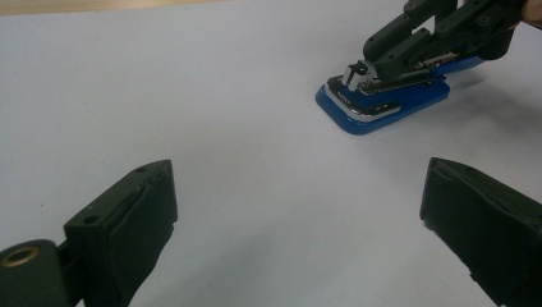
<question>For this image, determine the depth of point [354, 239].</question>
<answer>15.9 cm.</answer>
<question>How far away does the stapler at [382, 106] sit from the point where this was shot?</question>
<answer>22.0 cm.</answer>
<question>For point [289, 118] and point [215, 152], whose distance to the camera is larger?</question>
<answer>Point [289, 118].</answer>
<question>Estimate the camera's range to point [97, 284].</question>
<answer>6.3 cm.</answer>
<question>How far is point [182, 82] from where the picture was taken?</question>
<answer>23.2 cm.</answer>
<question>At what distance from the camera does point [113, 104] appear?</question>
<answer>20.4 cm.</answer>
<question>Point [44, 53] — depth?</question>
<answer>23.2 cm.</answer>
